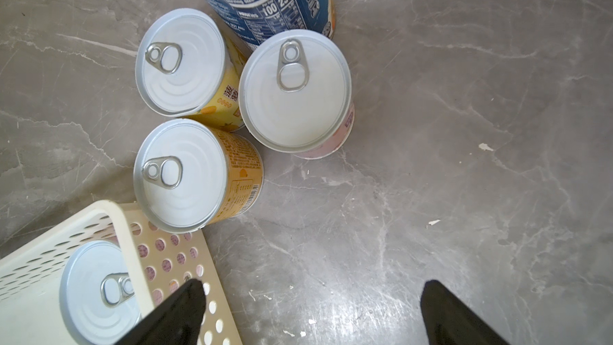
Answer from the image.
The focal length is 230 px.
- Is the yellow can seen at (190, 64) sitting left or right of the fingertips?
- Pretty sure it's left.
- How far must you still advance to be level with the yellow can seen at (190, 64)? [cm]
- 11.8 centimetres from the fingertips.
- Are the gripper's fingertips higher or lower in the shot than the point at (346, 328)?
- The gripper's fingertips are higher in the shot.
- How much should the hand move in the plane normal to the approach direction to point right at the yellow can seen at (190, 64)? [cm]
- It's 8.8 centimetres left and 7.0 centimetres up in the gripper's frame.
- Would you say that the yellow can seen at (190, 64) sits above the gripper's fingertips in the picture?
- Yes.
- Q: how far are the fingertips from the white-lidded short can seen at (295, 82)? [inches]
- About 4.6 inches.
